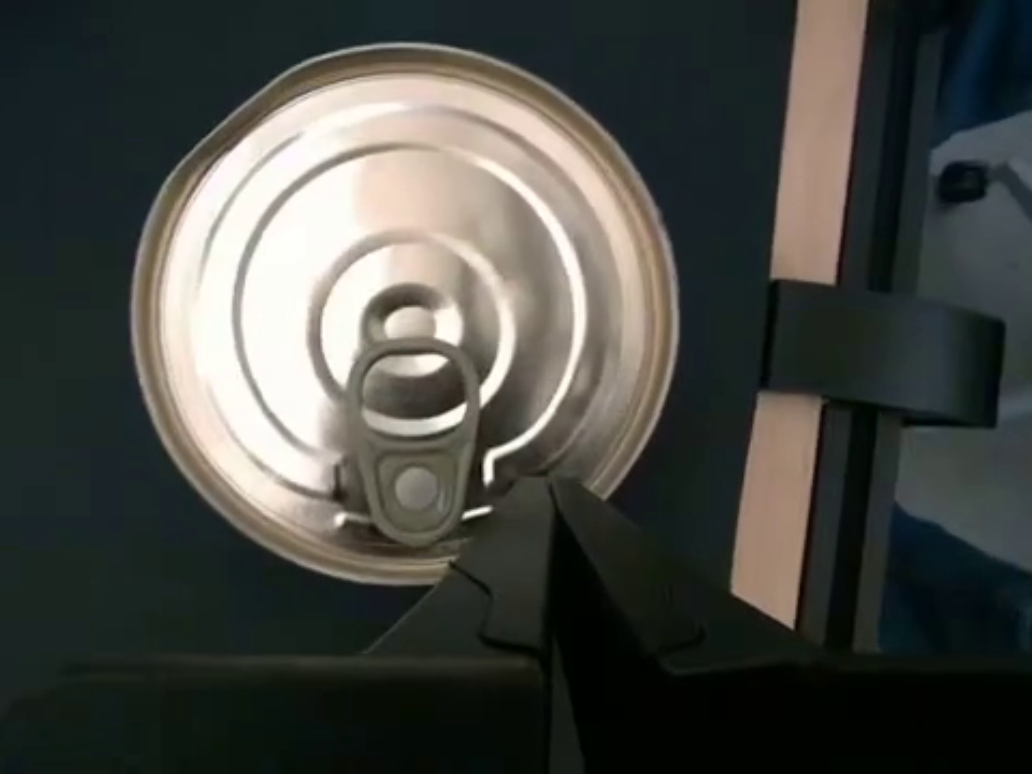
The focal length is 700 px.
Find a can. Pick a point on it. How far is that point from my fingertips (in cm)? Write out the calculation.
Where the fingertips would meet: pixel (538, 517), depth ≈ 11.0 cm
Can: pixel (409, 201), depth ≈ 11.9 cm
Forward = object depth - fingertip depth = 11.9 - 11.0 = 0.9 cm
Right of the fingertips ≈ -2.1 cm
Down from the fingertips ≈ -5.2 cm
Total distance = √(forward² + right² + down²) = √(0.9² + (-2.1)² + (-5.2)²) = 5.7 cm
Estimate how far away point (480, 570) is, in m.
0.072
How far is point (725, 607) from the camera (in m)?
0.065
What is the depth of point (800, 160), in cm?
16.9
